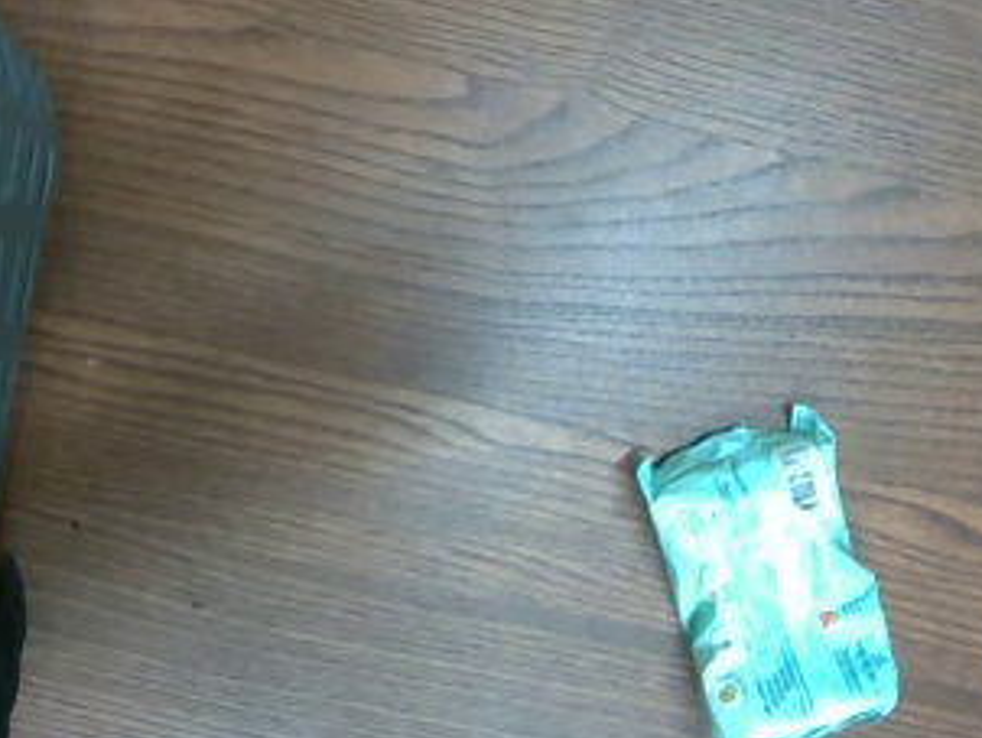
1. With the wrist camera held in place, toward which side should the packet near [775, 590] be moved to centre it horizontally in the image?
left
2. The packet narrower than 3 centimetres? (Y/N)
N
